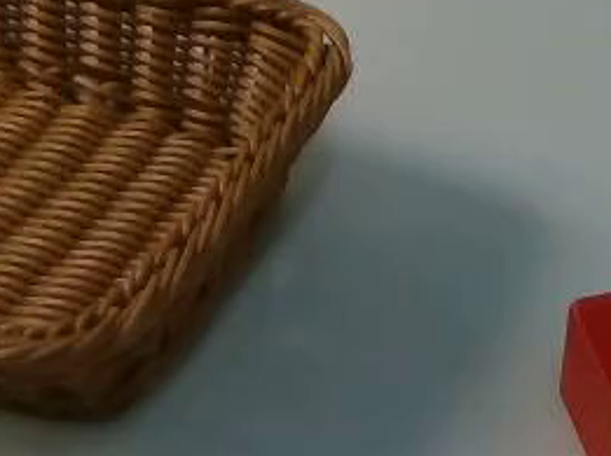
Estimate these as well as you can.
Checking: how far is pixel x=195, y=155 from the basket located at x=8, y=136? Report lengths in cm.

7.7 centimeters

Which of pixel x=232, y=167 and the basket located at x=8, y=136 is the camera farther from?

the basket located at x=8, y=136

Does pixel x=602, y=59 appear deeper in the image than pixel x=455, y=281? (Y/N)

Y

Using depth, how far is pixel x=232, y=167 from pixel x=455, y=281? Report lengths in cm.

9.9 centimeters

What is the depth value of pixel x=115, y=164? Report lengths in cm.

58.7 centimeters

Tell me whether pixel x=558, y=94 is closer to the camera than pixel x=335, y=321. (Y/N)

N

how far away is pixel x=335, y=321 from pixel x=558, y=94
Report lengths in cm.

16.6 centimeters

